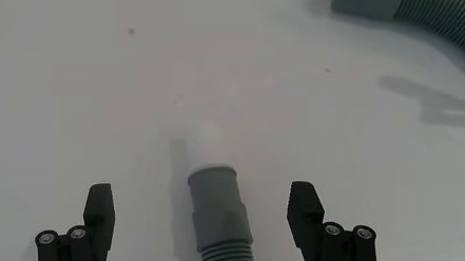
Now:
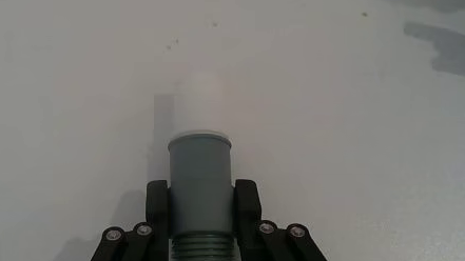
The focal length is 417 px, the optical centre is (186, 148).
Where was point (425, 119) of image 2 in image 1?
[381, 150]
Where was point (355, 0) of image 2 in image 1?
[319, 60]
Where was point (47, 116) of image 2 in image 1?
[82, 160]
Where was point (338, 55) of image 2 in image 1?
[309, 103]
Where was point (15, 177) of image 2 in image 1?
[58, 210]
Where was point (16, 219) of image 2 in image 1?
hidden
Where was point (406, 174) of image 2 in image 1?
[370, 194]
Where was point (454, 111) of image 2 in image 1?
[404, 143]
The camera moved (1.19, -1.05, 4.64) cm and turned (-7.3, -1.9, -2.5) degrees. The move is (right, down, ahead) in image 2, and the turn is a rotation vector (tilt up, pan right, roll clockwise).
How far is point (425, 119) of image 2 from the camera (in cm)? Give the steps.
In image 1: (381, 150)
Lens distortion: small
With the camera's turn undone = (381, 150) rotated by (7.3, 1.9, 2.5) degrees = (400, 105)
Parallax in x = 400 - 425 = -25 px
Pixels from centre = 400 - 186 = 214 px
Depth = (focal length * move right - pixels from centre * move ahead) / parallax = (417 * 1.19 - 214 * 4.64) / (-25) = (496.23 - 992.96) / (-25) = -496.73 / (-25) = 19.9 cm
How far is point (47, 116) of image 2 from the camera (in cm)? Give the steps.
In image 1: (82, 160)
Lens distortion: small
With the camera's turn undone = (82, 160) rotated by (7.3, 1.9, 2.5) degrees = (97, 103)
Parallax in x = 97 - 47 = 50 px
Pixels from centre = 97 - 186 = -89 px
Depth = (focal length * move right - pixels from centre * move ahead) / parallax = (417 * 1.19 - (-89) * 4.64) / 50 = (496.23 - (-412.96)) / 50 = 909.19 / 50 = 18.2 cm
